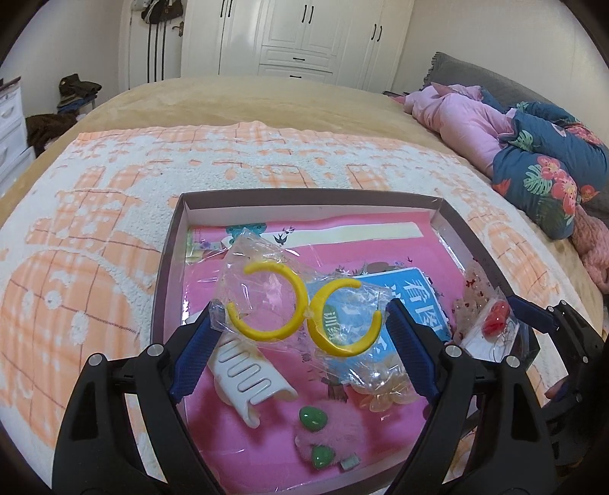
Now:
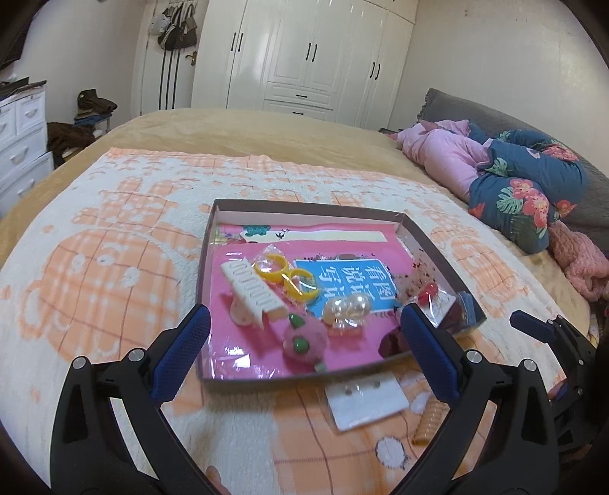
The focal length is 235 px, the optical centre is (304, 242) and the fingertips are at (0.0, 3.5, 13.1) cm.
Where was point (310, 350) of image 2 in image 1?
[336, 457]
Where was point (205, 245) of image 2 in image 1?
[166, 266]
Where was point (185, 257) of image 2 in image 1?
[144, 289]
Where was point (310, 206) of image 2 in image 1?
[320, 192]
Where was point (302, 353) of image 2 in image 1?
[326, 465]
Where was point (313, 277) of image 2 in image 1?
[334, 311]
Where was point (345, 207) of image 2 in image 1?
[368, 192]
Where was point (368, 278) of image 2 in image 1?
[409, 301]
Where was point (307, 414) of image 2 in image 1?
out of view
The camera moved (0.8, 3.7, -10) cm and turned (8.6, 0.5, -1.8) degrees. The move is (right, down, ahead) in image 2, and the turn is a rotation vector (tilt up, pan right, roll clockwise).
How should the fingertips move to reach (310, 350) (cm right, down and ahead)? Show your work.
In image 1: (336, 457)
Lens distortion: too large to triangulate
Depth ≈ 16.2 cm
Right of the camera ≈ 0.4 cm
Down from the camera ≈ 8.1 cm
Offset = (right, down, depth) - fingertips = (0.4, 8.1, 16.2) - (0.0, 3.5, 13.1) = (0.4, 4.6, 3.1) cm
Is that point where the fingertips would close? no
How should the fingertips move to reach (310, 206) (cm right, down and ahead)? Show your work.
In image 1: (320, 192)
Lens distortion: small
With the camera's turn undone = (320, 192) rotated by (-8.6, -0.5, 1.8) degrees = (319, 228)
Parallax in y = 228 - 206 = 22 px
Pixels from centre = 228 - 242 = -14 px
Depth = (focal length × move down - pixels from centre × move ahead) / parallax = (235 × 3.7 - (-14) × (-10)) / 22 = (869.5 - 140) / 22 = 729.5 / 22 = 33.2 cm
Right of the camera = (x - centre x) × depth / focal length = (310 - 304) × 33.2 / 235 = 0.8 cm
Down from the camera = (y - centre y) × depth / focal length = (206 - 242) × 33.2 / 235 = -5.1 cm
Offset = (right, down, depth) - fingertips = (0.8, -5.1, 33.2) - (0.0, 3.5, 13.1) = (0.8, -8.6, 20.1) cm
Is that point where the fingertips would close? no
